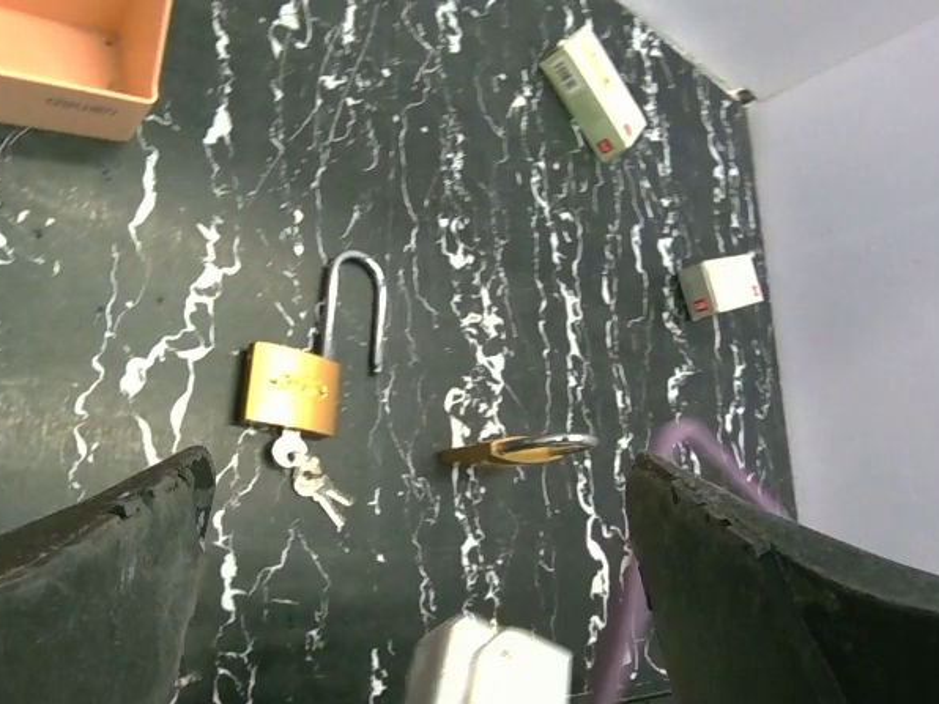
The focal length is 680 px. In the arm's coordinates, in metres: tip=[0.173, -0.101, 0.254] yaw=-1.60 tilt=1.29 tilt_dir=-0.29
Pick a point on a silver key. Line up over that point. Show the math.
Silver key: pixel (287, 448)
Where the gripper would land: (91, 538)
Error right in the image ~ 0.093 m
Error up in the image ~ 0.056 m
Image right, in the arm's axes = (cos(yaw), sin(yaw)) = (cos(-1.60), sin(-1.60)) = (-0.029, -1.000)
Image up, in the arm's axes = (-sin(yaw), cos(yaw)) = (1.000, -0.029)
Move = error right * image right + error up * image up = 0.093 * (-0.029, -1.000) + 0.056 * (1.000, -0.029) = (0.053, -0.095) m
New position = tip + move = (0.173, -0.101) + (0.053, -0.095) = (0.226, -0.196) m
Distance to move = sqrt(0.053**2 + (-0.095)**2) = 0.109 m
Already lined up (within 0.02 m)? 0.109 >= 0.02, so no
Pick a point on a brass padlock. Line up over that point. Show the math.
Brass padlock: pixel (292, 397)
Where the gripper would land: (91, 538)
Error right in the image ~ 0.090 m
Error up in the image ~ 0.083 m
Image right, in the arm's axes = (cos(yaw), sin(yaw)) = (cos(-1.60), sin(-1.60)) = (-0.029, -1.000)
Image up, in the arm's axes = (-sin(yaw), cos(yaw)) = (1.000, -0.029)
Move = error right * image right + error up * image up = 0.090 * (-0.029, -1.000) + 0.083 * (1.000, -0.029) = (0.080, -0.092) m
New position = tip + move = (0.173, -0.101) + (0.080, -0.092) = (0.253, -0.193) m
Distance to move = sqrt(0.080**2 + (-0.092)**2) = 0.122 m
Already lined up (within 0.02 m)? 0.122 >= 0.02, so no
